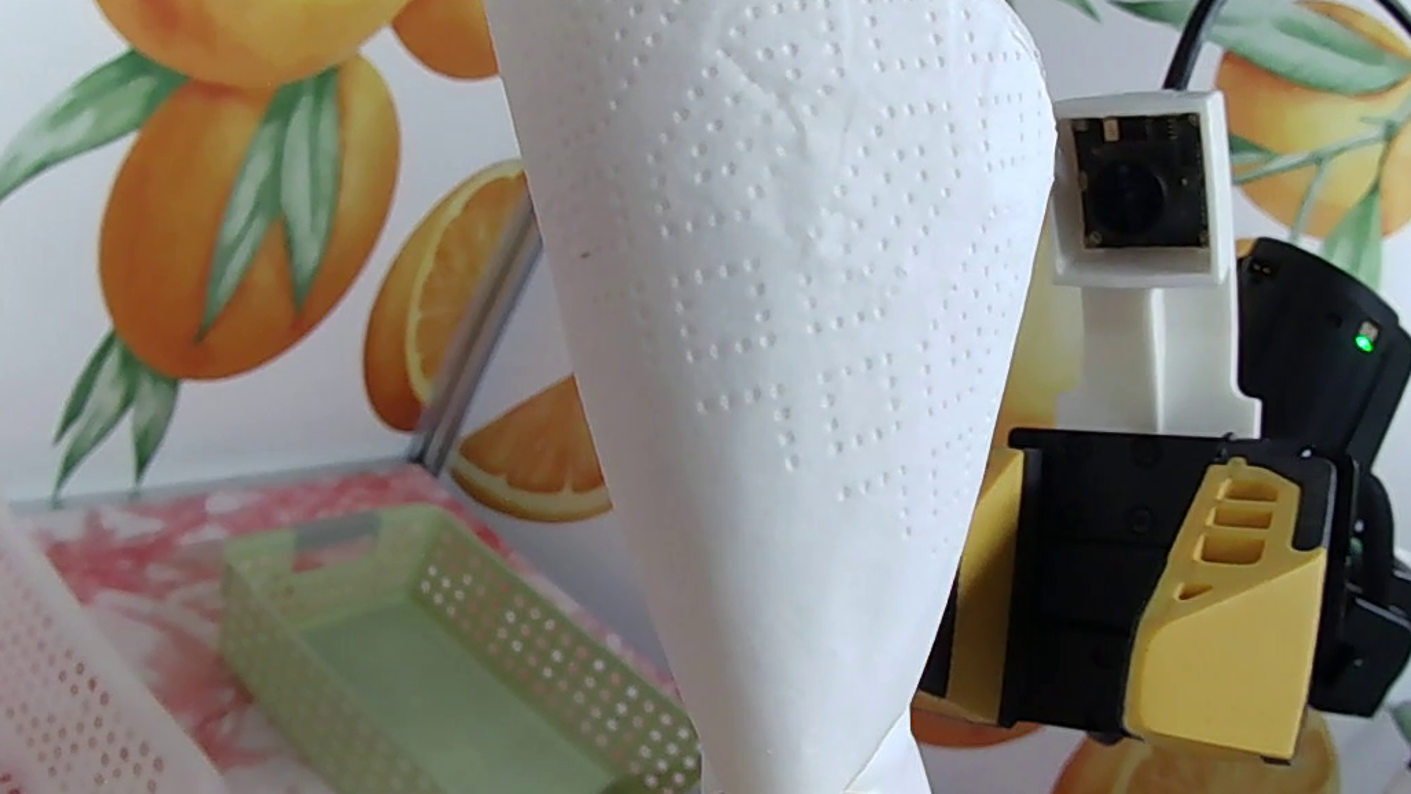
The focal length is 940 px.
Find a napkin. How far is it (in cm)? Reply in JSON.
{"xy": [780, 247], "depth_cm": 6.4}
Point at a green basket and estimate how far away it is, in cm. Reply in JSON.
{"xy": [406, 636], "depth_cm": 61.0}
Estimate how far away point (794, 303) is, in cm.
6.5
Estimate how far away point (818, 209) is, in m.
0.064
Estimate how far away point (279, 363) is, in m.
0.669
